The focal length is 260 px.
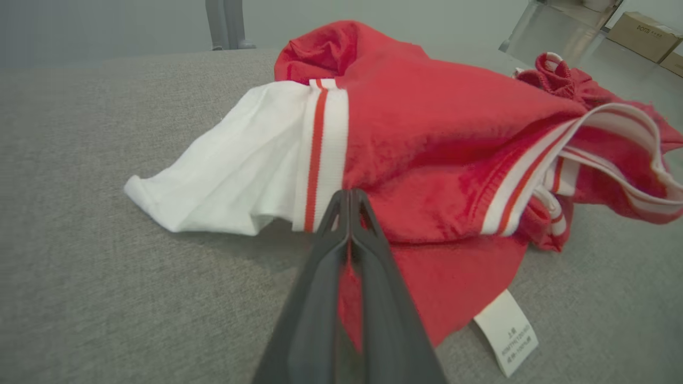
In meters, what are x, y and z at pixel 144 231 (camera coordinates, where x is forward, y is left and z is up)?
(0.124, 0.096, -0.024)

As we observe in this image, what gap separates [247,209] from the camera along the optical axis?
0.121 m

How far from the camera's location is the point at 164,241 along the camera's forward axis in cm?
12.3

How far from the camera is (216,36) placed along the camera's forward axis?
21.06 inches

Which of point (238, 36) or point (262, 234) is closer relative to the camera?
point (262, 234)

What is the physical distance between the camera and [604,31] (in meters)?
3.001

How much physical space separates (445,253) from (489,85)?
92mm

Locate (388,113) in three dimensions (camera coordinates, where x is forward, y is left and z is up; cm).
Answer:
(11.5, -2.1, 3.1)

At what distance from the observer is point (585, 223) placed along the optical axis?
18.8cm

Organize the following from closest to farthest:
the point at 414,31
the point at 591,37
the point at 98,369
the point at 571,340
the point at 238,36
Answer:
the point at 98,369 → the point at 571,340 → the point at 238,36 → the point at 414,31 → the point at 591,37

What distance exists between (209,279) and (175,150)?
0.295ft

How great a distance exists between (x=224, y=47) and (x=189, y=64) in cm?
37.9

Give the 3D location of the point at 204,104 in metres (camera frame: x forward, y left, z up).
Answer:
(0.196, 0.103, 0.059)

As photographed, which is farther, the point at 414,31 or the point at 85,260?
the point at 414,31

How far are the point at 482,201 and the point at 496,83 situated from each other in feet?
0.219

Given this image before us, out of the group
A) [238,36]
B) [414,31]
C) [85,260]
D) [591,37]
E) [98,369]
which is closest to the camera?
[98,369]

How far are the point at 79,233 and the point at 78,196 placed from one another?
2.4cm

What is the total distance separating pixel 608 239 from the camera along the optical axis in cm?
18.4

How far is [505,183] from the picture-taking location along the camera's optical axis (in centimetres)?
12.6

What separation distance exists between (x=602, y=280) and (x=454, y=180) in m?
0.135

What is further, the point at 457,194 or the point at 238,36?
the point at 238,36

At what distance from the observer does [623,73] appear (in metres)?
2.013

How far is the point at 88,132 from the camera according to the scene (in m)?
0.160
